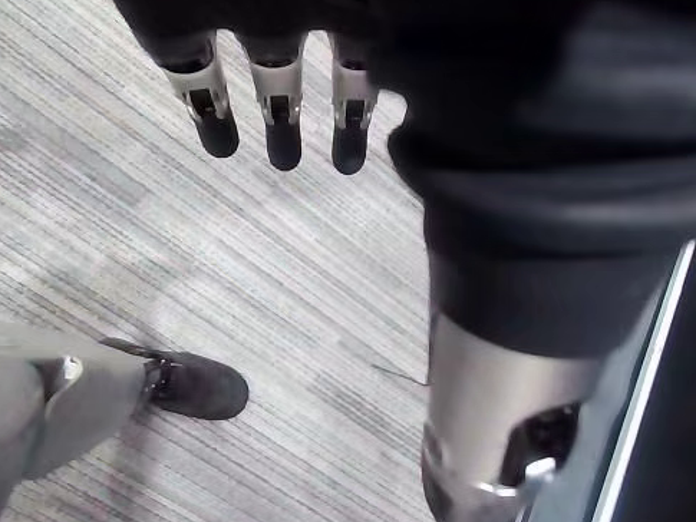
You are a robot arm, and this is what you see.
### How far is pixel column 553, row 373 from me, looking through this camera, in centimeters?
About 8.0 centimeters

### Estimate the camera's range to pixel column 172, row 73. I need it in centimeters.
About 12.5 centimeters

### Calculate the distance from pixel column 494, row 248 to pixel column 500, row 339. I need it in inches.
About 0.7 inches

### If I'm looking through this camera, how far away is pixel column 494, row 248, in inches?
About 2.8 inches

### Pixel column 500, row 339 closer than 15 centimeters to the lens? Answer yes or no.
Yes

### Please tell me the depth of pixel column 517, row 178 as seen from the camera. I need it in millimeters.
About 64 millimeters

